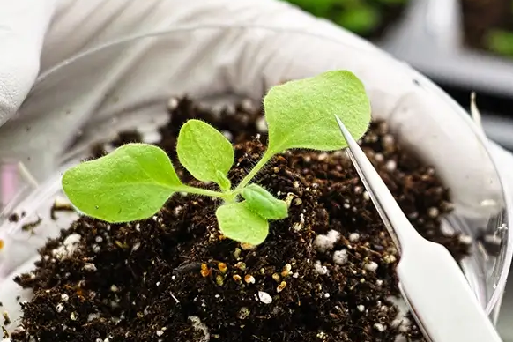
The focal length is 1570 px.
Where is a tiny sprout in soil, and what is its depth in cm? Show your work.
Position in the image: (213, 160)
Endpoints: (78, 208), (369, 107)
Size in the image = sqrt((369 - 78)**2 + (208 - 107)**2) = 308 px
Physical size ~ 4.9 cm
Distance from the camera = focal length * physical size / size in the image = 1570 * 4.9 / 308 = 25.0 cm
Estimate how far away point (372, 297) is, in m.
0.25
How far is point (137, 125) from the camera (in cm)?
29.0
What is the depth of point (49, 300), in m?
0.25
